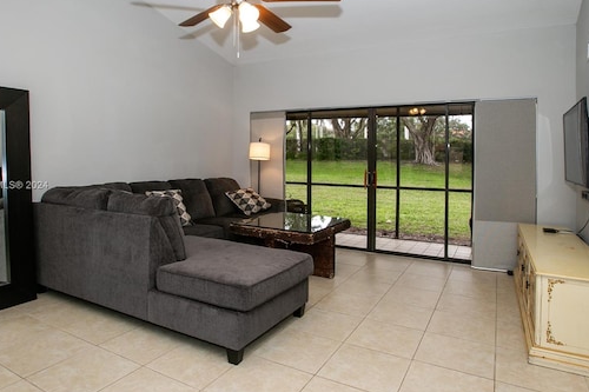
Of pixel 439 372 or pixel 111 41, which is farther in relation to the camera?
pixel 111 41

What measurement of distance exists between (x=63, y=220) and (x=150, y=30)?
2887 millimetres

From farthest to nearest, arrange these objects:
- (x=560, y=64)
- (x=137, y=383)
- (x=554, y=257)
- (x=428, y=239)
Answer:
(x=428, y=239), (x=560, y=64), (x=554, y=257), (x=137, y=383)

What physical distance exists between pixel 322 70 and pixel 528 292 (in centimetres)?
392

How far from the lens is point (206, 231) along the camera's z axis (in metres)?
4.55

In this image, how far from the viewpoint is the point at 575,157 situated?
134 inches

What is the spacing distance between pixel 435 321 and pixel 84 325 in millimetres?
2791

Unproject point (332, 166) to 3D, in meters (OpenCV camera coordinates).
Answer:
(0.56, -0.44, 5.86)

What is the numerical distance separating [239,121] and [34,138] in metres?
3.34

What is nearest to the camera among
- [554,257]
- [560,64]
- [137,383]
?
[137,383]

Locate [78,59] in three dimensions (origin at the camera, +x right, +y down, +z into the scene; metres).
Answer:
(-2.35, -1.48, 4.12)

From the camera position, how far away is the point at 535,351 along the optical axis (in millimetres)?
2634

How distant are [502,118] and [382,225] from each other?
6.53 feet

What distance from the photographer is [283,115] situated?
6.16m

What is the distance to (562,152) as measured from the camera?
4.48 metres

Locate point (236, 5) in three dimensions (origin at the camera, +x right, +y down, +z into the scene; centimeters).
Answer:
(-43, -139, 281)

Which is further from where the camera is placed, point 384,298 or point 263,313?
point 384,298

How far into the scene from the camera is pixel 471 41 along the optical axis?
189 inches

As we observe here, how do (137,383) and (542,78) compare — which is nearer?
(137,383)

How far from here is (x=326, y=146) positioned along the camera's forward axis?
19.2 ft

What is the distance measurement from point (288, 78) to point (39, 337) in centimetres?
464

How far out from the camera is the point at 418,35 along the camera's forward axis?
4.97 m

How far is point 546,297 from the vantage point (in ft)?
8.48
